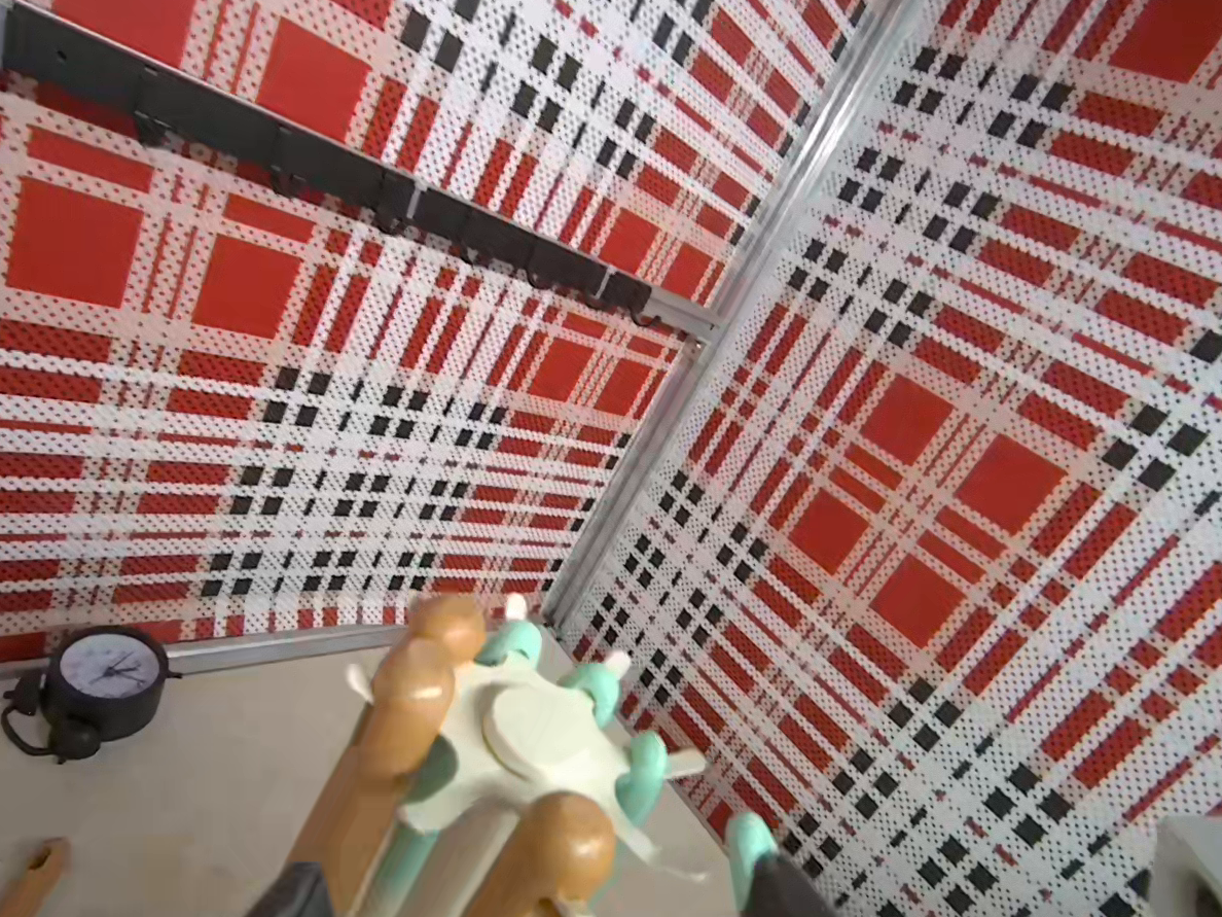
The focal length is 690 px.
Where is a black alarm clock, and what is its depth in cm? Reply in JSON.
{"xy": [95, 694], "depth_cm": 55.5}
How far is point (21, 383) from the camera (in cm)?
48.9
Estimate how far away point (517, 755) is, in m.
0.166
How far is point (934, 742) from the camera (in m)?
0.721
